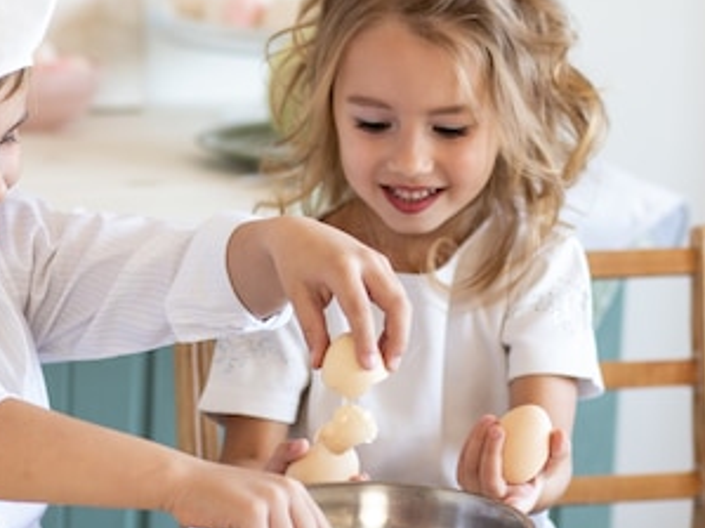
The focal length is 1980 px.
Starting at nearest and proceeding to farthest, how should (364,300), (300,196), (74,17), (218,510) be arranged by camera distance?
(218,510)
(364,300)
(300,196)
(74,17)

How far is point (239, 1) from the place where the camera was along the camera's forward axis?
240cm

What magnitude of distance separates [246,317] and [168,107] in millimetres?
1233

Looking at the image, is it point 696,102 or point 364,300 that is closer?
point 364,300

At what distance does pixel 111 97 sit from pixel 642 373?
0.98m

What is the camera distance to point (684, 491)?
5.93ft

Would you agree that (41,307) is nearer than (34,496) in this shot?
No

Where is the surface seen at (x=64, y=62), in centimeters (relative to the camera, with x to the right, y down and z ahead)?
(-35, -25, 242)

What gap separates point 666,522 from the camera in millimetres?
2983

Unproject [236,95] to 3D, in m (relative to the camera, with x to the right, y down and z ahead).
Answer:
(-0.15, -0.23, 2.65)

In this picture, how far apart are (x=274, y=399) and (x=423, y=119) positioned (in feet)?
0.86

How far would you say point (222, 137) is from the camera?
2.34 m

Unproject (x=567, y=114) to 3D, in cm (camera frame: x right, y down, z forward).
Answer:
(19, -13, 177)

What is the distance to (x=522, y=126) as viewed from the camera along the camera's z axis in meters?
1.67

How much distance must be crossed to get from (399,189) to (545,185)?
151mm

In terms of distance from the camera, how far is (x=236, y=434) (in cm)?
167

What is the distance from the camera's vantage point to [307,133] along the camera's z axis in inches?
68.3

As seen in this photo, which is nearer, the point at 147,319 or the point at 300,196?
the point at 147,319

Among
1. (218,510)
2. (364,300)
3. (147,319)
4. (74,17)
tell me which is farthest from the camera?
(74,17)

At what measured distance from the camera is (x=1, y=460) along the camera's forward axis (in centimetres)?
108

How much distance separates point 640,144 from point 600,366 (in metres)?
1.06

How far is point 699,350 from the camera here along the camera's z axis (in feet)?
5.82

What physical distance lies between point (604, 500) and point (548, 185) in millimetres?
317
